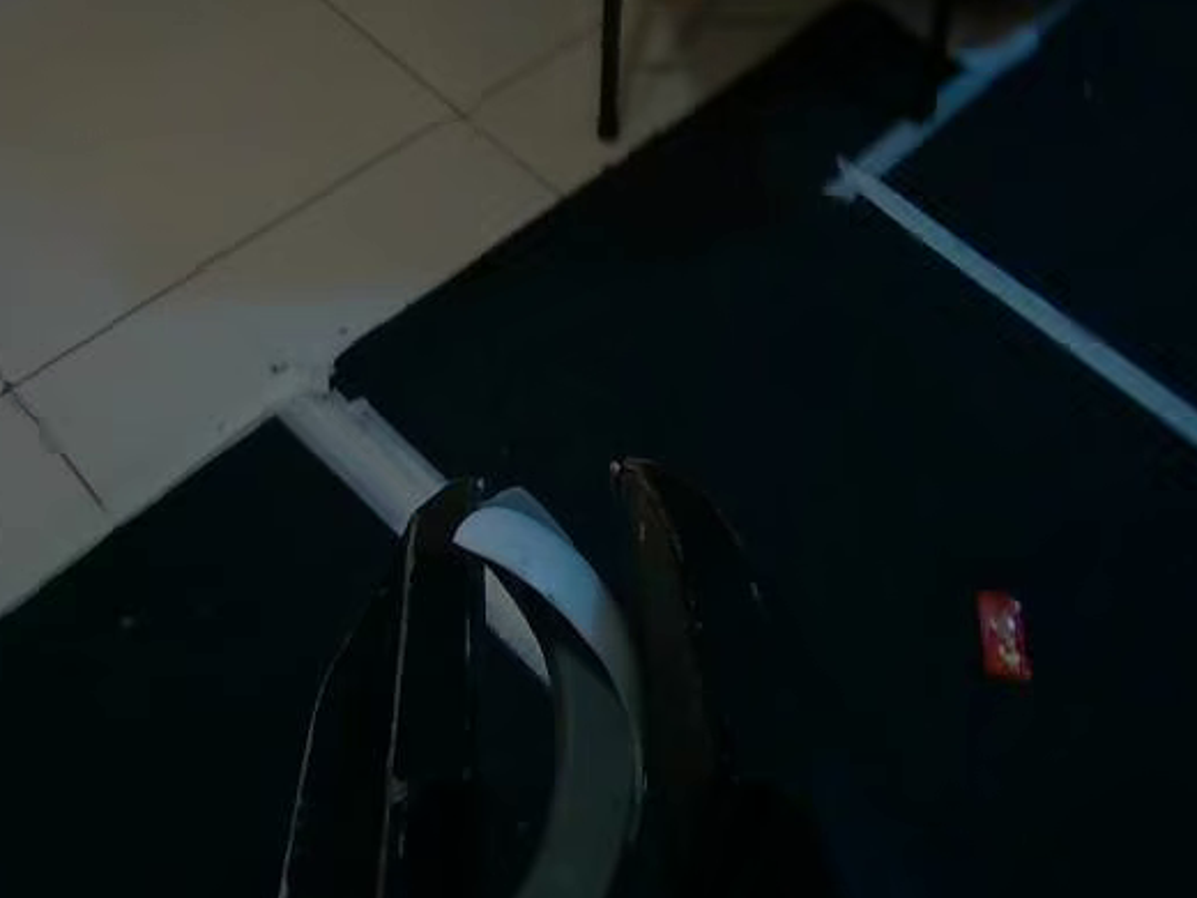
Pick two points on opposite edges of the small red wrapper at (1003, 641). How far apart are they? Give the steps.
True span ≈ 7.2 cm
Endpoints: (998, 591), (1008, 682)
Span in pixels = √((1008 − 998)² + (682 − 591)²) = 92 px
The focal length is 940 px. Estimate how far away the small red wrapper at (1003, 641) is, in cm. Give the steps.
Distance from the camera = focal length × true span / span in pixels = 940 × 7.2 / 92 = 73.6 cm
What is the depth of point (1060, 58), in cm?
114.8
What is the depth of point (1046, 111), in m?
1.091
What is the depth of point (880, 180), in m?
1.004
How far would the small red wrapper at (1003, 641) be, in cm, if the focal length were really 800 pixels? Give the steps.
Distance from the camera = focal length × true span / span in pixels = 800 × 7.2 / 92 = 62.6 cm
